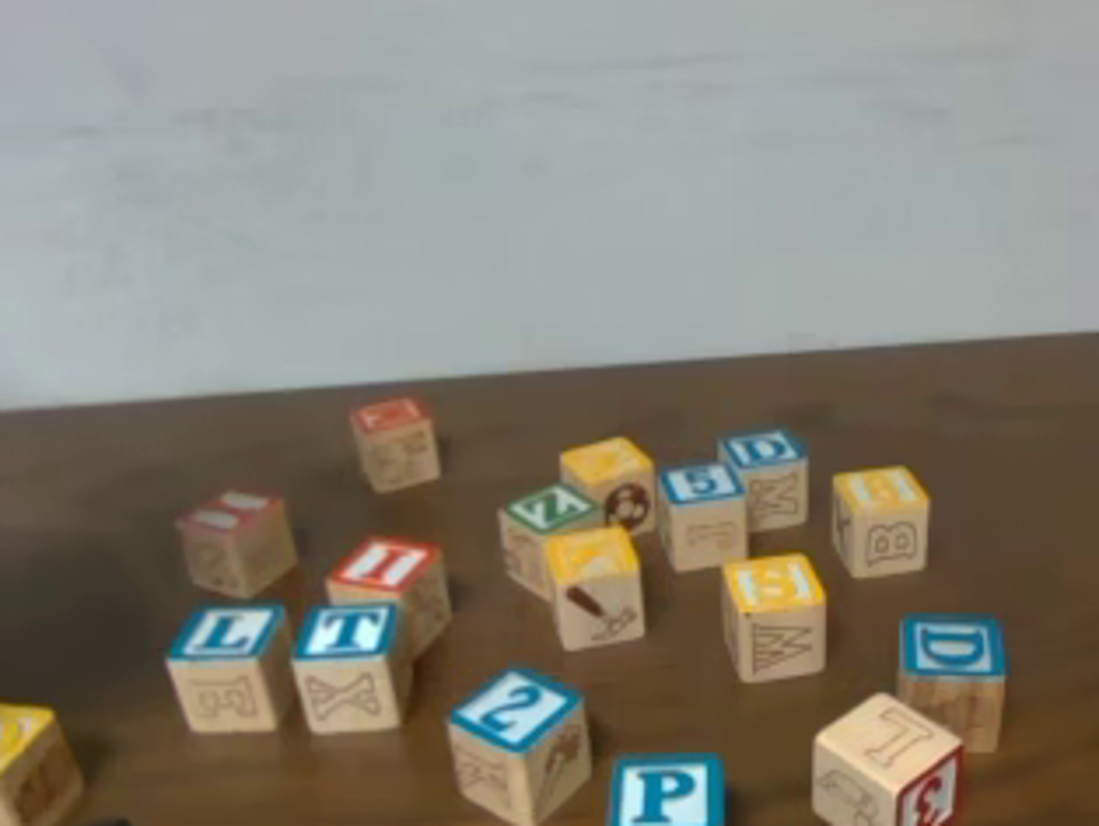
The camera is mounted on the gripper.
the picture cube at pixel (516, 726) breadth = 1.8 inches
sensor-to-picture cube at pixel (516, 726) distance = 12.8 inches
